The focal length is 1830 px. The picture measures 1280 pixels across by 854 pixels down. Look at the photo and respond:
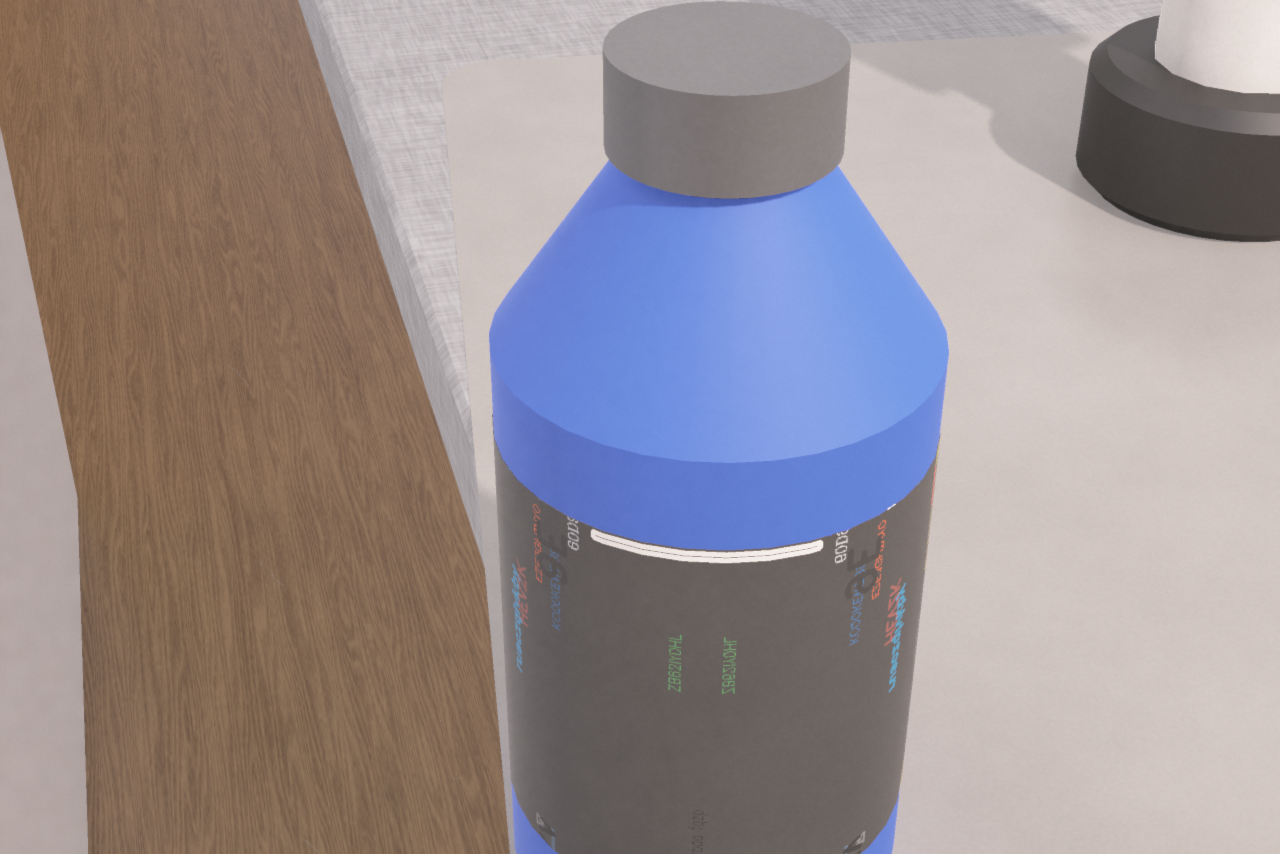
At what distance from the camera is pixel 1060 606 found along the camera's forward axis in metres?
0.340

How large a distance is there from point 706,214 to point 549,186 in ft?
0.892

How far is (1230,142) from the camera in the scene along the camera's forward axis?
442 mm

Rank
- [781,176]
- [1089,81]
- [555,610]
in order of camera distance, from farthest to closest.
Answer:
[1089,81]
[555,610]
[781,176]

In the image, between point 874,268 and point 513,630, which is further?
point 513,630

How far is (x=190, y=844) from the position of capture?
1534 mm

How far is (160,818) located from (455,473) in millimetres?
1239

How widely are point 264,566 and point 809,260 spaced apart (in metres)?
1.684

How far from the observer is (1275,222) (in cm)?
45.2

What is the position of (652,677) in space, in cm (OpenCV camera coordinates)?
(0.2, 3.3, 23.8)

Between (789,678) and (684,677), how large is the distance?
1.4 cm

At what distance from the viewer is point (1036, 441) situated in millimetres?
385

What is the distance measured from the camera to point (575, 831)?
10.30 inches

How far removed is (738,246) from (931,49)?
1.209 ft

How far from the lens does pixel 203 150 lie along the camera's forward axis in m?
2.665

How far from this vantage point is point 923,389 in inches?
9.03

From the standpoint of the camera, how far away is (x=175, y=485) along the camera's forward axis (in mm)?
1965

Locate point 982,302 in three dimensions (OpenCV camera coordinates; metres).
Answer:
(0.081, -0.030, 0.434)

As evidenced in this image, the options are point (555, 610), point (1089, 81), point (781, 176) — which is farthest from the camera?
point (1089, 81)

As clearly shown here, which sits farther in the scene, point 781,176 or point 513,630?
point 513,630

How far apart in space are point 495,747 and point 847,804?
140.1 centimetres

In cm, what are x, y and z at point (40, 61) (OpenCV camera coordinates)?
(-96.6, -58.9, 294.1)
